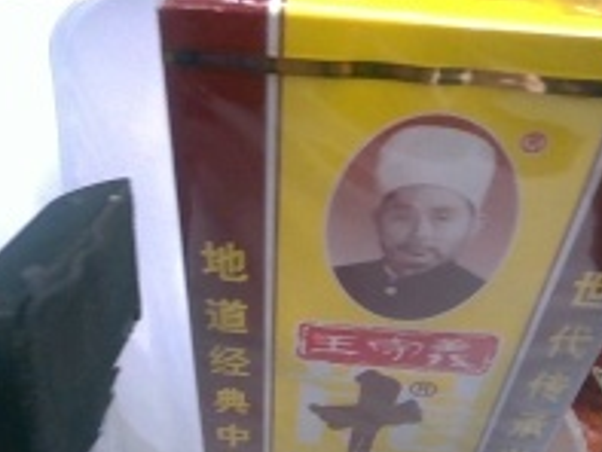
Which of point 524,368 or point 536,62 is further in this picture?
point 524,368

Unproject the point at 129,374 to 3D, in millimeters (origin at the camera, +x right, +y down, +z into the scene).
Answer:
(-50, 43, 199)

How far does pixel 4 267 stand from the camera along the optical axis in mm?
72

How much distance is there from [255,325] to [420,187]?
0.034 meters

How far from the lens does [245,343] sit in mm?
89

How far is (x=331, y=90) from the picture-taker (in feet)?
0.237

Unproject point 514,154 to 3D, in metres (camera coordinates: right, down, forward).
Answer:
(0.024, -0.008, 0.075)

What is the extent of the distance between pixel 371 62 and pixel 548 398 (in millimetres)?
52

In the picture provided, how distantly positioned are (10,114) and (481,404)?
249mm

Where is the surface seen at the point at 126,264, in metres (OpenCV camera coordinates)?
(-0.023, 0.005, 0.088)

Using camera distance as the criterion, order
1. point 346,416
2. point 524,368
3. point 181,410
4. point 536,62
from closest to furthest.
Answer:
point 536,62, point 524,368, point 346,416, point 181,410

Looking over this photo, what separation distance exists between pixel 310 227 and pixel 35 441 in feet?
0.115

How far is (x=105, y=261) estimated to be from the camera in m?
0.081

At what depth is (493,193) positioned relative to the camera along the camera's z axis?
2.69 inches

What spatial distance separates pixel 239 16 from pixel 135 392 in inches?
5.98

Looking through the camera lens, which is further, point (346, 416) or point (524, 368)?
point (346, 416)

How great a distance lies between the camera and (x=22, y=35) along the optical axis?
31.5cm

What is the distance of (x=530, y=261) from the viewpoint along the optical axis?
0.075 m

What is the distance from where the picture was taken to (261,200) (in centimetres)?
7.0

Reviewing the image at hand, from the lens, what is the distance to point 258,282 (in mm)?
84

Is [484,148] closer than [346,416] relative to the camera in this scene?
Yes

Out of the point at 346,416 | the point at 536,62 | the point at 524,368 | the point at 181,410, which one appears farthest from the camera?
the point at 181,410

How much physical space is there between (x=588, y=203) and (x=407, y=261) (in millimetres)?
21
